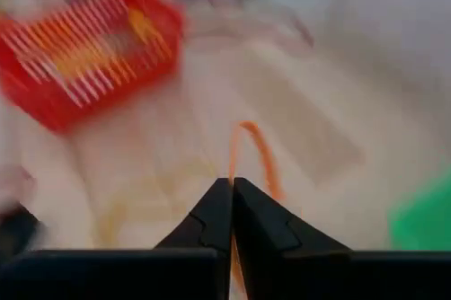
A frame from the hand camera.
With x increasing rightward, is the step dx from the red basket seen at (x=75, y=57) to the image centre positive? yes
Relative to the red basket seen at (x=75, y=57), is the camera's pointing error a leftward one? no
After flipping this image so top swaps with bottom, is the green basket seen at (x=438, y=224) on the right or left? right
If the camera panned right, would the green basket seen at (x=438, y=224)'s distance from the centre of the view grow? no
